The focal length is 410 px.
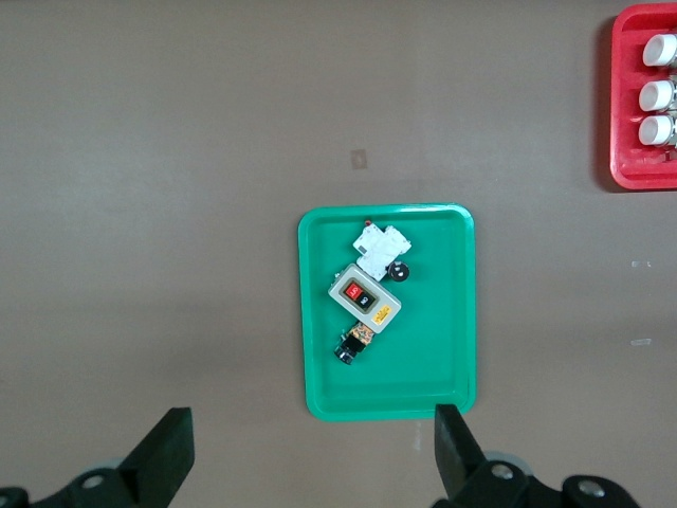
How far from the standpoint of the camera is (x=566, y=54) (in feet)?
2.016

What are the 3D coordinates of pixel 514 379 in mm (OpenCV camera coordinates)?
(280, 196, 661)

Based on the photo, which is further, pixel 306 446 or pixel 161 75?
pixel 306 446

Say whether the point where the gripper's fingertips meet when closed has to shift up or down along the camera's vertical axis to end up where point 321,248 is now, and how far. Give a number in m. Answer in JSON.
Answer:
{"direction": "up", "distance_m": 0.078}

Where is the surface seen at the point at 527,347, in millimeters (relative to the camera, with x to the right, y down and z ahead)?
(298, 143, 656)

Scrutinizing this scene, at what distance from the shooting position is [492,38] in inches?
24.10

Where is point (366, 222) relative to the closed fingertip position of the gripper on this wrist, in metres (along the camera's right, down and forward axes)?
(0.047, -0.115, 0.444)

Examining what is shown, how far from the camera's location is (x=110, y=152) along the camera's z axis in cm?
62.6

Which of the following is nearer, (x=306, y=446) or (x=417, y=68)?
(x=417, y=68)

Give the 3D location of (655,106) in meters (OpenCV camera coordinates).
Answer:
(0.458, -0.222, 0.595)

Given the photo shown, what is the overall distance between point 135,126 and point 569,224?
0.688m

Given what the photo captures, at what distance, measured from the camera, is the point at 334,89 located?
0.618 meters

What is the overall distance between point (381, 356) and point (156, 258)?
38.7 cm

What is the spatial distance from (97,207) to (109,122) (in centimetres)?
13.2

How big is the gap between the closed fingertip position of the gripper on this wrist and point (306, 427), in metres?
0.547

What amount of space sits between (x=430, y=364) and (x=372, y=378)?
0.094 meters

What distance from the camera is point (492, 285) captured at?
0.646 m

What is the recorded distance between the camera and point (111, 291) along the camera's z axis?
646 millimetres

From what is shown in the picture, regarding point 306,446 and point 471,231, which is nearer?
point 471,231

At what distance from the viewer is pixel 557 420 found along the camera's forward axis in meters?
0.667

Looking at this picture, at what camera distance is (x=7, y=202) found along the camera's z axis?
2.076 feet

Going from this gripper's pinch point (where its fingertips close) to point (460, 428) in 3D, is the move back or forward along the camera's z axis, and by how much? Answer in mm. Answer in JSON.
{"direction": "back", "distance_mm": 36}

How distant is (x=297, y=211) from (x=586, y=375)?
0.535 metres

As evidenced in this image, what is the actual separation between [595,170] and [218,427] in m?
0.723

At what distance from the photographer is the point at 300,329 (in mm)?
651
